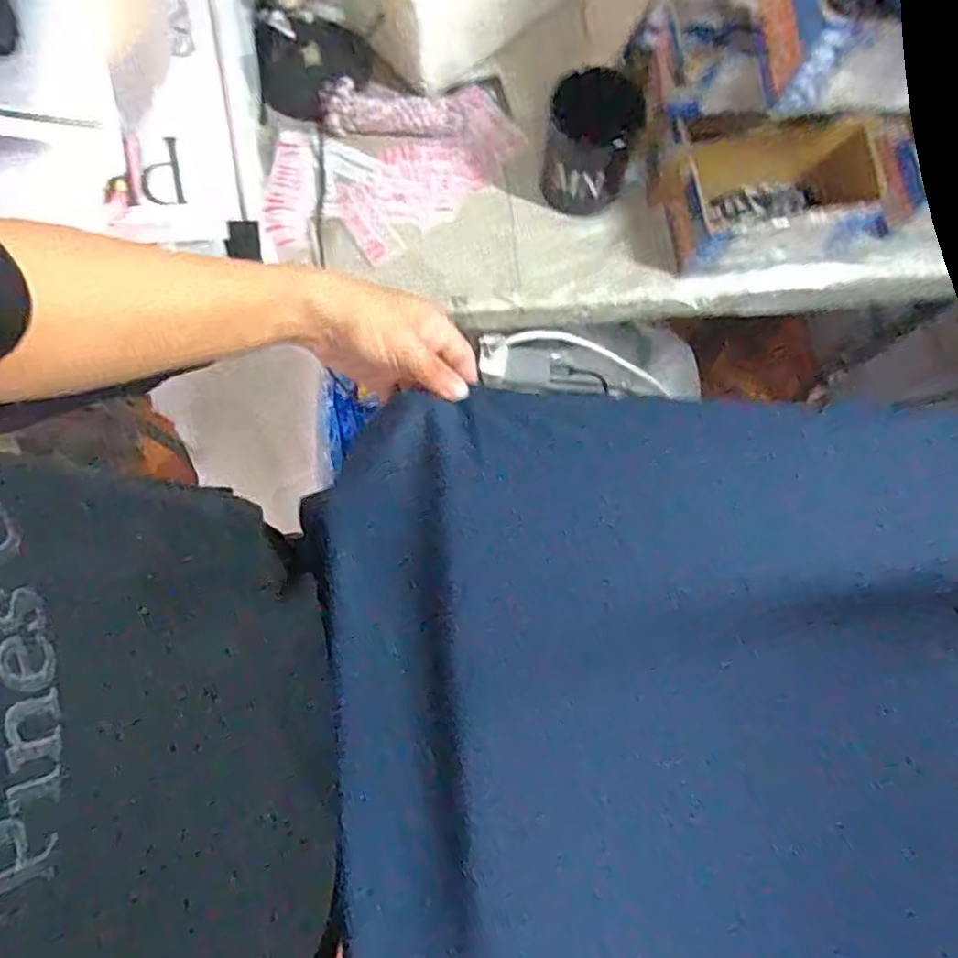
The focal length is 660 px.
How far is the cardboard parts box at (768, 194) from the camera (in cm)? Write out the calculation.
Edges: (650, 203), (876, 161)
Actual size ≈ 20.6 cm
Apparent size = √((876 - 650)² + (203 - 161)²) = 230 px
Depth = focal length · actual size / apparent size = 660 · 20.6 / 230 = 59.1 cm
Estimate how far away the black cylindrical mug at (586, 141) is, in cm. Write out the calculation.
Edges: (604, 66), (583, 216)
Actual size ≈ 13.6 cm
Apparent size = √((604 - 583)² + (216 - 66)²) = 151 px
Depth = focal length · actual size / apparent size = 660 · 13.6 / 151 = 59.4 cm
